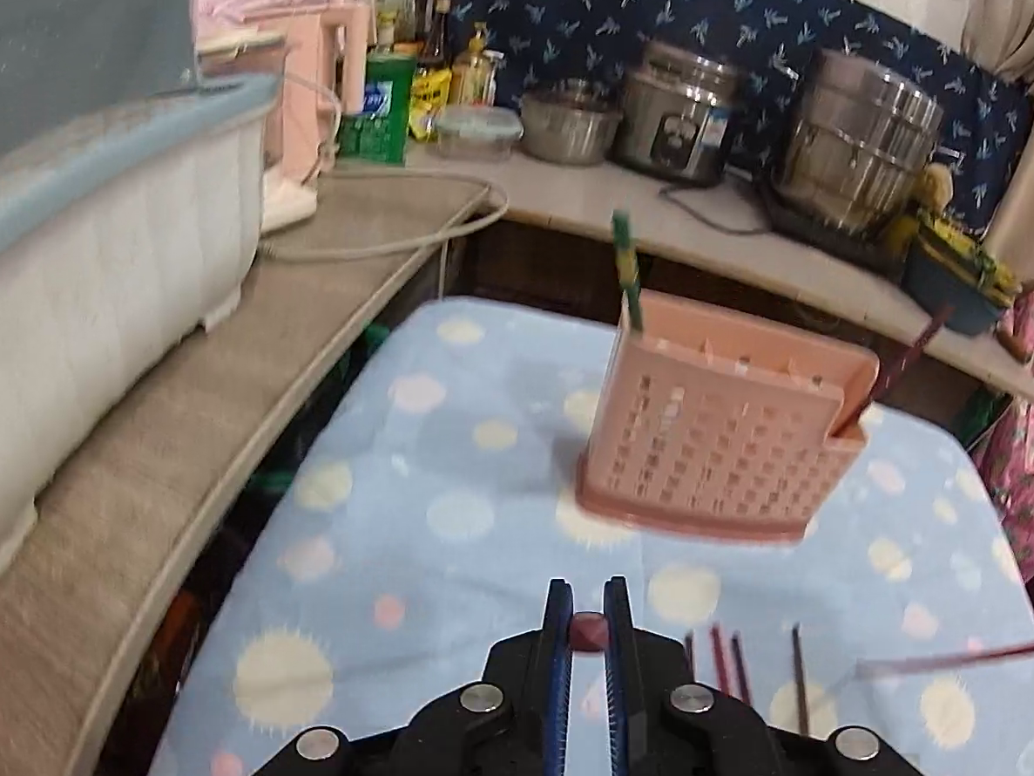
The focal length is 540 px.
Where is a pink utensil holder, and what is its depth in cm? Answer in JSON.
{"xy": [718, 410], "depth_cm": 30.8}
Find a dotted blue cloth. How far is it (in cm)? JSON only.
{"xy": [418, 540], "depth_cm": 33.3}
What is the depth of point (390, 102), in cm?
60.6
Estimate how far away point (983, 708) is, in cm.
30.9
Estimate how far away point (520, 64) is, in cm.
101.4
